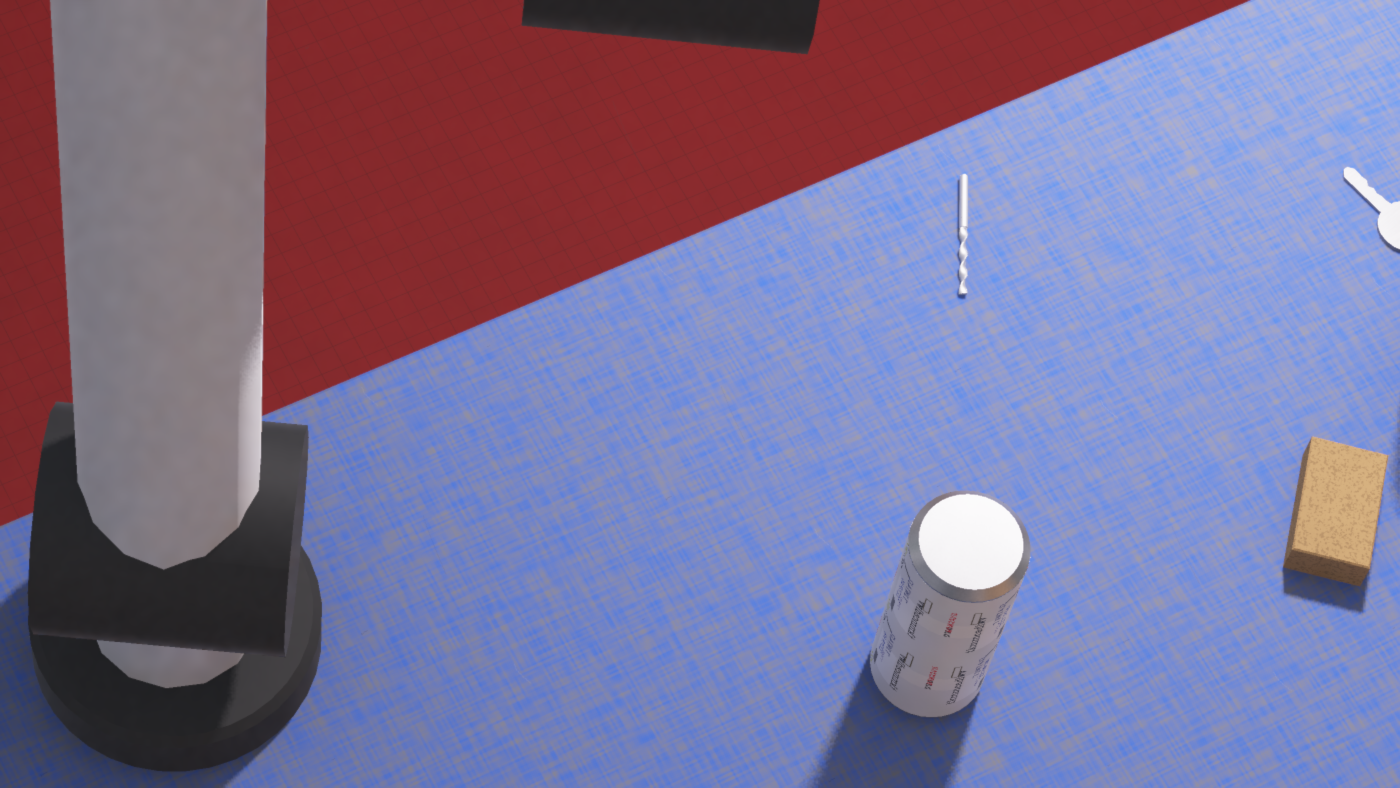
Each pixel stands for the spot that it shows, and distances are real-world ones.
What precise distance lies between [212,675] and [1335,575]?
0.524 m

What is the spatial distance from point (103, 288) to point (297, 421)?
1.202 ft

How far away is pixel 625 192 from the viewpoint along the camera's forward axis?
9.064ft

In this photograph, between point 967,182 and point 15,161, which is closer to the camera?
point 967,182

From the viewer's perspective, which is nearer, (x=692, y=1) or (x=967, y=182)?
(x=692, y=1)

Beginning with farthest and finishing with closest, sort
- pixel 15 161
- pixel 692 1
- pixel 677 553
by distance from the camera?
1. pixel 15 161
2. pixel 677 553
3. pixel 692 1

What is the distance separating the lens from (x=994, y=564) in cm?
169.5

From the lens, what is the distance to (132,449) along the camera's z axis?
1.569 m

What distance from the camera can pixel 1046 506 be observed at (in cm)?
186.2

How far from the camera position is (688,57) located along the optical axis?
2.819m

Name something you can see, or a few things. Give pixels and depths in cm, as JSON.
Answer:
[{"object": "box", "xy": [1335, 511], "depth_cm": 185.1}]

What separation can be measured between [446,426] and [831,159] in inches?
38.55

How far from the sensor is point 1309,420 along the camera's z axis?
74.67 inches

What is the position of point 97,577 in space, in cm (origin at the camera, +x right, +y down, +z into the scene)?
(-24.9, 7.6, 164.1)

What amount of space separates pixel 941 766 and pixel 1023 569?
13.8 centimetres

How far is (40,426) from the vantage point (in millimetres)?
2636

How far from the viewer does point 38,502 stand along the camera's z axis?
163.5cm

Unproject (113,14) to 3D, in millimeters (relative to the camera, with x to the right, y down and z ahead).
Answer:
(-199, -129, 1345)
